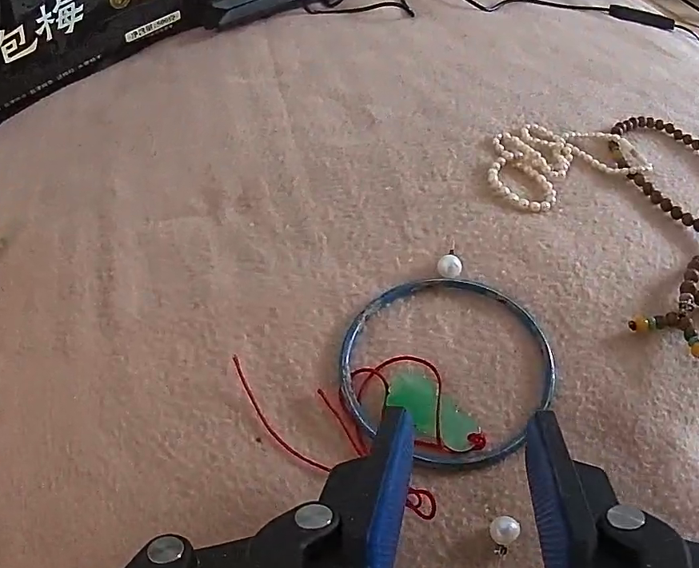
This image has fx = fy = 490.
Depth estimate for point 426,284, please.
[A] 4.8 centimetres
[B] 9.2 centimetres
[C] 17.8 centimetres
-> C
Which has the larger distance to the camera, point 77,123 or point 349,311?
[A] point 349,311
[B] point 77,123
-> B
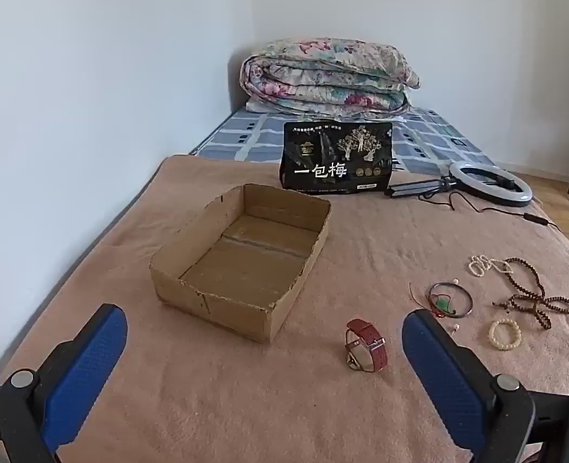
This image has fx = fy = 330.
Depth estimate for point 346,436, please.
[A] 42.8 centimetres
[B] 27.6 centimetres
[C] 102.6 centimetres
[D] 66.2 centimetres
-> B
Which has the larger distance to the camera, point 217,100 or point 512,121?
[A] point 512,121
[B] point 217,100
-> A
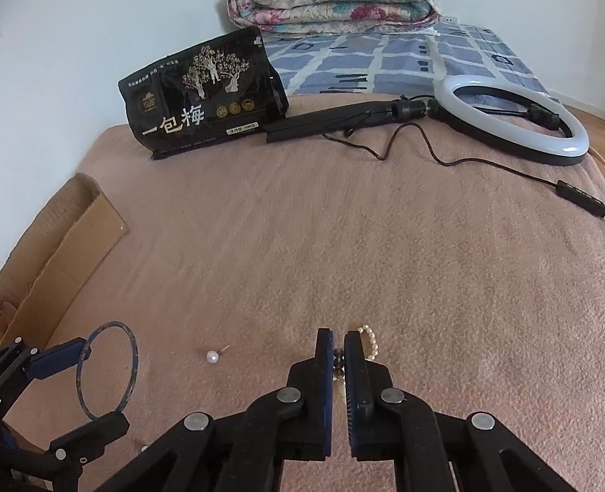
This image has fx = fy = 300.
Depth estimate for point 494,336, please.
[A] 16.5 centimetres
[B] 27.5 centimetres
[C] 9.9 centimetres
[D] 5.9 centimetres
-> A
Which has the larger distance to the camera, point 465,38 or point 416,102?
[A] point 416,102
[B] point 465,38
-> B
